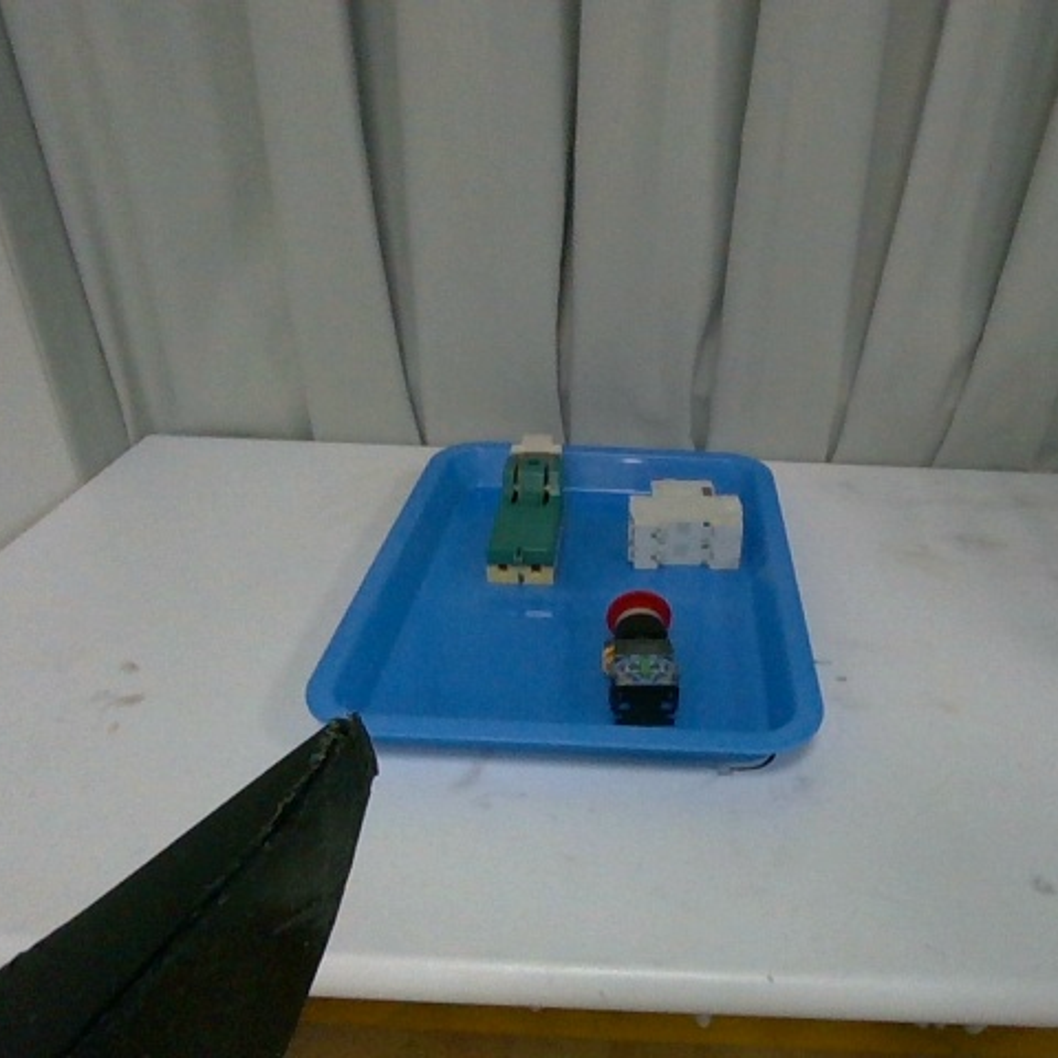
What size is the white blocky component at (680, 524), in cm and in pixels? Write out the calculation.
Actual span ≈ 7.5 cm
Opposite edges: (629, 524), (741, 524)
Span in pixels = 741 − 629 = 112 px
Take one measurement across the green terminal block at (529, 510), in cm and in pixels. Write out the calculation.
Actual span ≈ 4.3 cm
Opposite edges: (499, 507), (560, 514)
Span in pixels = √((560 − 499)² + (514 − 507)²) = 61 px
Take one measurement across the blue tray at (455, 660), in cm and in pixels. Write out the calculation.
Actual span ≈ 25.9 cm
Opposite edges: (361, 589), (801, 612)
Span in pixels = √((801 − 361)² + (612 − 589)²) = 441 px
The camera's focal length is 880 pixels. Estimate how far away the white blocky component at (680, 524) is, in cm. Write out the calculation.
Distance = focal length × actual span / span in pixels = 880 × 7.5 / 112 = 58.9 cm
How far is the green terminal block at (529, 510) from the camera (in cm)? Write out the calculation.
Distance = focal length × actual span / span in pixels = 880 × 4.3 / 61 = 62.0 cm
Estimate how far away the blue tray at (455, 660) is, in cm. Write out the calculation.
Distance = focal length × actual span / span in pixels = 880 × 25.9 / 441 = 51.7 cm
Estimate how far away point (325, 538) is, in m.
0.624
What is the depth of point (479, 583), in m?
0.584
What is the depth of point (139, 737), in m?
0.453
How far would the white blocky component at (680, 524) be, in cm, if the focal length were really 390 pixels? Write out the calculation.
Distance = focal length × actual span / span in pixels = 390 × 7.5 / 112 = 26.1 cm
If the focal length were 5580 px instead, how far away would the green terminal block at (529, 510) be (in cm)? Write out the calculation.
Distance = focal length × actual span / span in pixels = 5580 × 4.3 / 61 = 393.3 cm
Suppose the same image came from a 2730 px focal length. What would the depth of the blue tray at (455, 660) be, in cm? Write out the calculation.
Distance = focal length × actual span / span in pixels = 2730 × 25.9 / 441 = 160.3 cm
